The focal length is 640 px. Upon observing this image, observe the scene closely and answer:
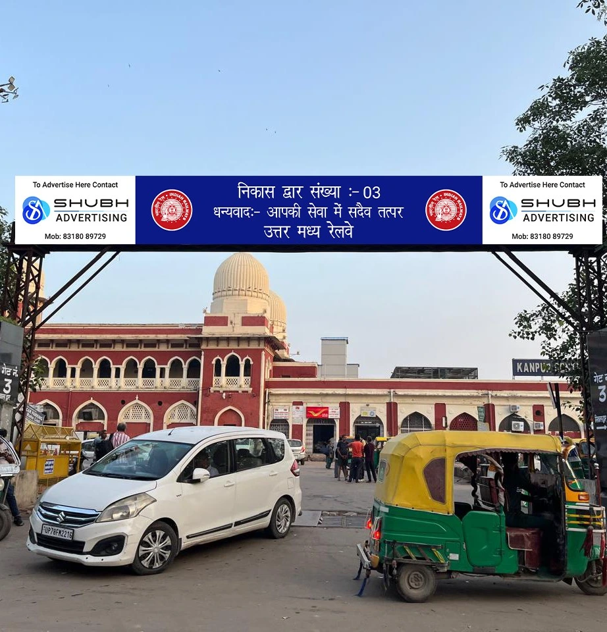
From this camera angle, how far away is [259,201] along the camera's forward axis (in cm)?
1227

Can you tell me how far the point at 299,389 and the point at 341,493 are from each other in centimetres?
2655

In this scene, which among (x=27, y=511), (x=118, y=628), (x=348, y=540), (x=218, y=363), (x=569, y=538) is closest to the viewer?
(x=118, y=628)

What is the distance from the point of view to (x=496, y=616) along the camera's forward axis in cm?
573

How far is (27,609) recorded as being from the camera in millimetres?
5574

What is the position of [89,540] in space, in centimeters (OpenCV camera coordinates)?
(-223, 235, 666)

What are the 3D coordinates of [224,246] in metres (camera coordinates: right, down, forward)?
(-1.54, -1.35, 12.34)

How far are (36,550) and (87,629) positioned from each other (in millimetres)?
2262

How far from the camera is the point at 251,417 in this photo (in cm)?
4219

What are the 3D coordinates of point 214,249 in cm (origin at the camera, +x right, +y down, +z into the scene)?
(-174, -130, 1243)

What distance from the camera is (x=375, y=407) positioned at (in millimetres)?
42531

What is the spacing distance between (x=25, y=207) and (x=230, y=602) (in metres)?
9.05

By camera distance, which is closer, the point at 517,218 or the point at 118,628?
the point at 118,628

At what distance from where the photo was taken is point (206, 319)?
4388 cm

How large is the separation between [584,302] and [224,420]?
33087 millimetres

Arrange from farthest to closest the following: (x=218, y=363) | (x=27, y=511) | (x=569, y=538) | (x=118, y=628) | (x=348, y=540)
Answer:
1. (x=218, y=363)
2. (x=27, y=511)
3. (x=348, y=540)
4. (x=569, y=538)
5. (x=118, y=628)

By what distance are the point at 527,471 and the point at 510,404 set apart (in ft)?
121

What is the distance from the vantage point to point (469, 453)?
6184 mm

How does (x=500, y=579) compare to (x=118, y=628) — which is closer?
(x=118, y=628)

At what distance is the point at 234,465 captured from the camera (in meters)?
8.55

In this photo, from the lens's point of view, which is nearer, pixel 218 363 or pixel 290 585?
pixel 290 585

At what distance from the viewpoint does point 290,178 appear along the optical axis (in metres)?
12.4

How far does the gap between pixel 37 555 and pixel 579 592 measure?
628cm
